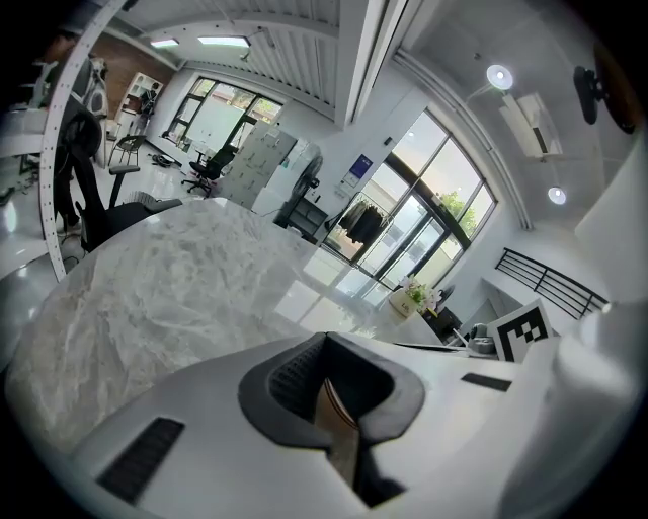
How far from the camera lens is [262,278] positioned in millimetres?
271

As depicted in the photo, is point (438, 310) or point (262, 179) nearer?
point (262, 179)

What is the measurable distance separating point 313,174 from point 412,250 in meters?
3.117

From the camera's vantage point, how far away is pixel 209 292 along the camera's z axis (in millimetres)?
175

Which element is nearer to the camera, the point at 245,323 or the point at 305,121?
the point at 245,323

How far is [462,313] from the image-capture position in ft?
12.941

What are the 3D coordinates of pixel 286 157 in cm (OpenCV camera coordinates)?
(-70.4, -189.4, 251.4)

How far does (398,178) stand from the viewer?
3109 millimetres

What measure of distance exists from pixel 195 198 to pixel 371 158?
3498 mm

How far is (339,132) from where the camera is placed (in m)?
2.580

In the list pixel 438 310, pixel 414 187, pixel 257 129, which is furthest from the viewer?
pixel 438 310

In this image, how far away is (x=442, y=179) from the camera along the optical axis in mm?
3037

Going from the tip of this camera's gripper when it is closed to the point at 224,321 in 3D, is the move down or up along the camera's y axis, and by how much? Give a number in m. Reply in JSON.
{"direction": "down", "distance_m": 0.023}

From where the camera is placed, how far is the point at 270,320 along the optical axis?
0.208 meters

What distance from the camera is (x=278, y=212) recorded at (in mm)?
2739

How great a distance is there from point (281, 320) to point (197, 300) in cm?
12.1

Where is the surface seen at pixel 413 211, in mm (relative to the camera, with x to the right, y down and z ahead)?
(2214, -1175, 3376)

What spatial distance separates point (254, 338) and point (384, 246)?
391.1cm

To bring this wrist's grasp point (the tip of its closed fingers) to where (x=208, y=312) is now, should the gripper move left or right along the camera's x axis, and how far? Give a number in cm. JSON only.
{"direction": "left", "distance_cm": 14.7}

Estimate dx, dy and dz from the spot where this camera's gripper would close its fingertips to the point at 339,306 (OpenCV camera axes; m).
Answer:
(0.031, 0.063, 0.252)

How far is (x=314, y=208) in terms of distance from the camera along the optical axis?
9.730 feet

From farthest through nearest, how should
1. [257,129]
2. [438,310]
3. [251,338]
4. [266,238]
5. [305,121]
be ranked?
[438,310] > [305,121] > [257,129] > [266,238] > [251,338]

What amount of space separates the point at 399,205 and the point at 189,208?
3858 millimetres

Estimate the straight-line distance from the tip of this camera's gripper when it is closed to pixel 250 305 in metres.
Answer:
0.151

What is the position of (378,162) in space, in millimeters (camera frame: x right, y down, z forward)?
(1135, -2012, 2795)

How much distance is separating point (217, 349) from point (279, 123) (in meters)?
3.852
